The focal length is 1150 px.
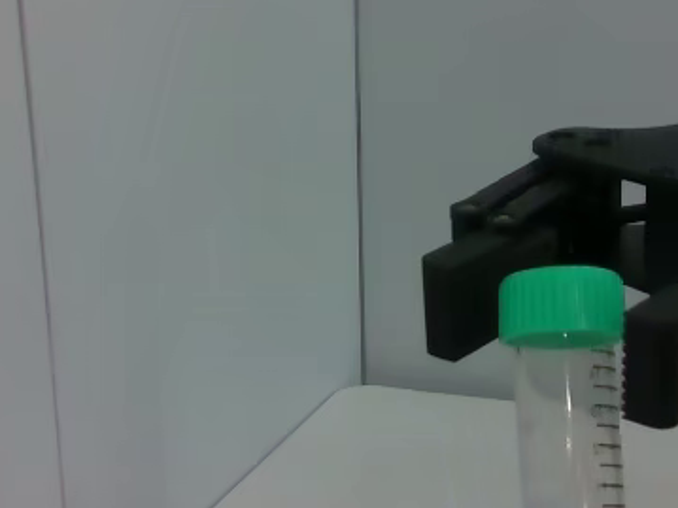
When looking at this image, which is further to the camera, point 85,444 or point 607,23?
point 607,23

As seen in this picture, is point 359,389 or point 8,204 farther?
point 359,389

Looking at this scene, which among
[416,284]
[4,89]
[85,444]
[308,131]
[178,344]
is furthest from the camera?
[416,284]

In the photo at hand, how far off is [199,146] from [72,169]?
0.115 metres

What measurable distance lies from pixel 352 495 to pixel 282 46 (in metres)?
0.270

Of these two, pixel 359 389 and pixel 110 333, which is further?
pixel 359 389

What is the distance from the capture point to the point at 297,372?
2.476 feet

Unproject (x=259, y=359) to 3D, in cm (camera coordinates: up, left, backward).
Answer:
(-6.5, 4.8, -69.8)

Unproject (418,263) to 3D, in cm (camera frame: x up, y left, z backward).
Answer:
(-0.7, -5.7, -83.4)

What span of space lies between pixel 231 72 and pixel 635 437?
364 mm

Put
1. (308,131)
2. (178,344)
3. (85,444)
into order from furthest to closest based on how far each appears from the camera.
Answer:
(308,131) → (178,344) → (85,444)

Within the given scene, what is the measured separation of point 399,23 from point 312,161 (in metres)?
0.123

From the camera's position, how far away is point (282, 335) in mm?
726

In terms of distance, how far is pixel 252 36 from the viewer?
650 millimetres

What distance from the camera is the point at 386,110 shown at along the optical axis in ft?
2.663

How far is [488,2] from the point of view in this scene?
77.0cm

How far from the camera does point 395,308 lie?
849mm

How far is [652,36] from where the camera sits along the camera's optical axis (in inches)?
29.19

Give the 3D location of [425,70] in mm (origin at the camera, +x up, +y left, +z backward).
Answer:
(126, -60, -795)

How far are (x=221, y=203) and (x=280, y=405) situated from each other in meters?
0.162

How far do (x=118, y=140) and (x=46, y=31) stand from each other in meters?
0.072

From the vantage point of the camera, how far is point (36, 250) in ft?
1.577

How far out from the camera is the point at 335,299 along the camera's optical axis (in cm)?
80.9
